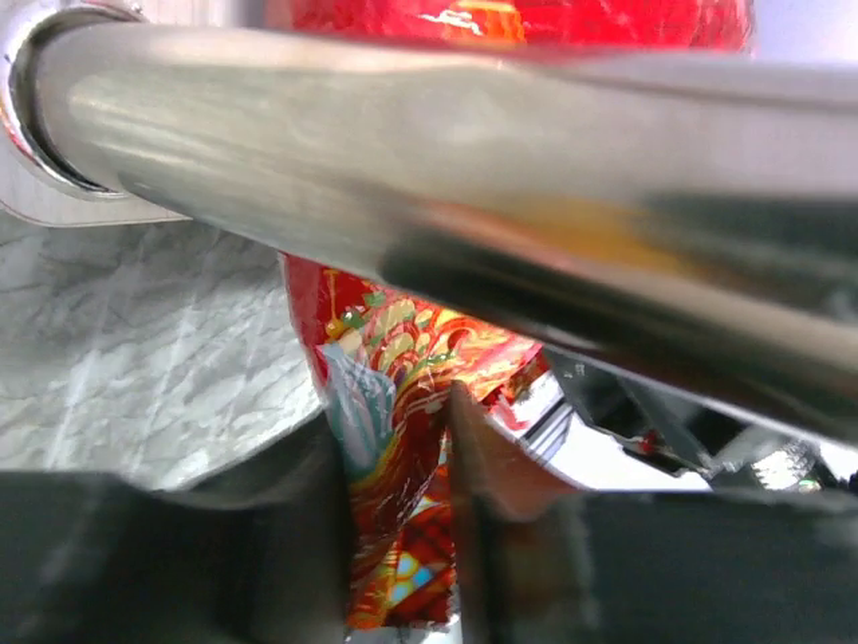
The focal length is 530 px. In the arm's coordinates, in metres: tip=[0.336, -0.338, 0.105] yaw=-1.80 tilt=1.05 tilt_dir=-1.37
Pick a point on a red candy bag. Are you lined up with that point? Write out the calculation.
Red candy bag: at (389, 352)
Where the gripper would land, going straight down: (207, 308)
Error right in the image ≈ -0.027 m (as if seen from straight overhead; perspective puts the point's pixel right of the landing spot)
Error up in the image ≈ 0.031 m (as if seen from straight overhead; perspective puts the point's pixel below the landing spot)
Image right, in the arm's axes = (cos(yaw), sin(yaw)) = (cos(-1.80), sin(-1.80)) = (-0.227, -0.974)
Image up, in the arm's axes = (-sin(yaw), cos(yaw)) = (0.974, -0.227)
Move = error right × image right + error up × image up = -0.027 × (-0.227, -0.974) + 0.031 × (0.974, -0.227) = (0.036, 0.019) m
Target = tip + move = (0.336, -0.338) + (0.036, 0.019) = (0.372, -0.319) m
Distance to move = √(0.036² + 0.019²) = 0.041 m
Lined up (within 0.02 m)? 0.041 ≥ 0.02, so no
